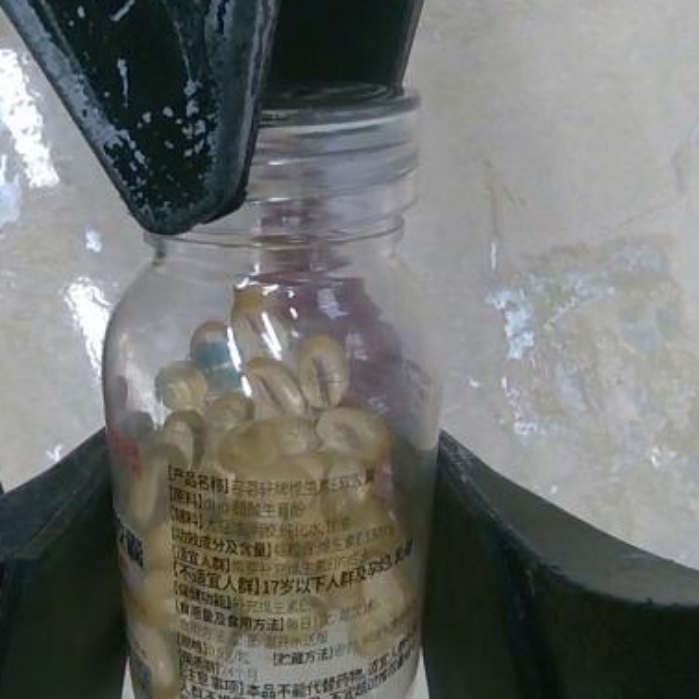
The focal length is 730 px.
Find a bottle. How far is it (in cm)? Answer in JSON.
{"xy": [274, 368], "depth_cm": 9.0}
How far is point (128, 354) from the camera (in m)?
0.10
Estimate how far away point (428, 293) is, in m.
0.30
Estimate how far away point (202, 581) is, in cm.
9.6
